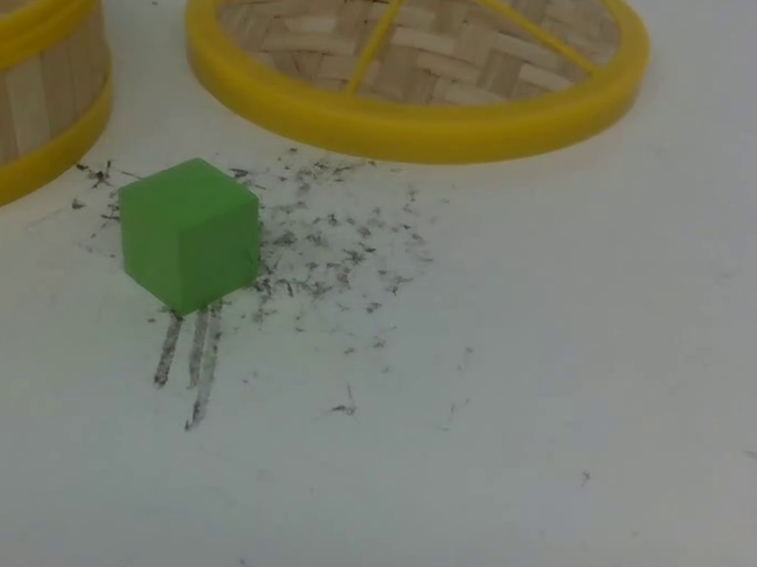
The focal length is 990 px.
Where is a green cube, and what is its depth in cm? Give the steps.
Location: (188, 210)
Endpoints: (124, 262), (258, 210)
Size in pixels = √((258 - 124)² + (262 - 210)²) = 144 px
True size ≈ 5.0 cm
Distance = focal length × true size / size in pixels = 990 × 5.0 / 144 = 34.4 cm
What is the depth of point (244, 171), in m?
0.41
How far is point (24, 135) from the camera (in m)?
0.37
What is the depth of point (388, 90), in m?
0.42
